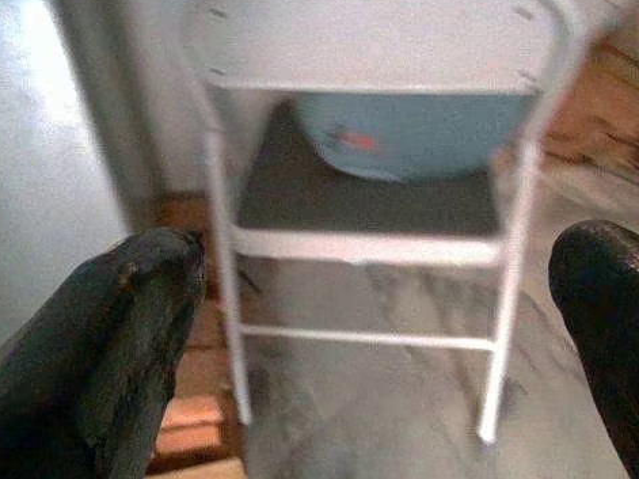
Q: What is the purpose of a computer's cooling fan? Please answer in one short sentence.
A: A cooling fan moves air through the computer to prevent its components from overheating.
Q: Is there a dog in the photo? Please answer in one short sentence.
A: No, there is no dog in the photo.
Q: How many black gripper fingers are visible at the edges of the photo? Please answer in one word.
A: Two.
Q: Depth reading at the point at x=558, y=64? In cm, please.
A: around 53.8 centimetres
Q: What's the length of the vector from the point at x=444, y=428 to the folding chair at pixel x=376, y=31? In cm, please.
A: around 65.5 centimetres
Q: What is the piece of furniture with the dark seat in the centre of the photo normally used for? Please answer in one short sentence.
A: It is normally used for sitting on.
